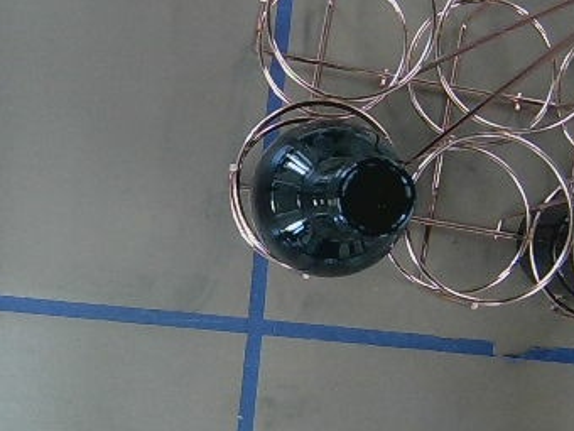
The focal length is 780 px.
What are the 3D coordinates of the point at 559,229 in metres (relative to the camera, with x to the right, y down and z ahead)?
(0.149, 0.007, 0.440)

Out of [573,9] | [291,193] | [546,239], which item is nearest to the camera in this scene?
[291,193]

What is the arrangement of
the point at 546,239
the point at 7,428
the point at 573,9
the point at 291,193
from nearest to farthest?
the point at 291,193 < the point at 546,239 < the point at 7,428 < the point at 573,9

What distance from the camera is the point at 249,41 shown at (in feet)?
1.660

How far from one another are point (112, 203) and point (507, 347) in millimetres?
270

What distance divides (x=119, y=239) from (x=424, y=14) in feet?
0.810

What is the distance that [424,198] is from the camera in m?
0.511

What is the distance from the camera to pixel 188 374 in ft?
1.634

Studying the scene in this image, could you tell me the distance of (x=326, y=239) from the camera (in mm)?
327

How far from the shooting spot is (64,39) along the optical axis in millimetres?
496

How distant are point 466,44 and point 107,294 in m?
0.283

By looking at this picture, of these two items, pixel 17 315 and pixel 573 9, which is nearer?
pixel 17 315

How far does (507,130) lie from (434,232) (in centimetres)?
7.8

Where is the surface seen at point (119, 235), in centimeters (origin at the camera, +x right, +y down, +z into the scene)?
(-10.8, 1.3, 49.6)

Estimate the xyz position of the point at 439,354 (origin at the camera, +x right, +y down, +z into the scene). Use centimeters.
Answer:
(9.7, 8.9, 51.1)

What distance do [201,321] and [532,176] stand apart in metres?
0.233

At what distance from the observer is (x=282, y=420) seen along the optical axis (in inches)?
19.77

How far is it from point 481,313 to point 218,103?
8.54 inches

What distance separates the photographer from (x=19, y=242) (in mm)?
491

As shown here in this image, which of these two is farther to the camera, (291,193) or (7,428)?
(7,428)

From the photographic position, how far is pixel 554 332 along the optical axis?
1.695ft

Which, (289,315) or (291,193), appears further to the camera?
(289,315)

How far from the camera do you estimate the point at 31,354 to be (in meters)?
0.490
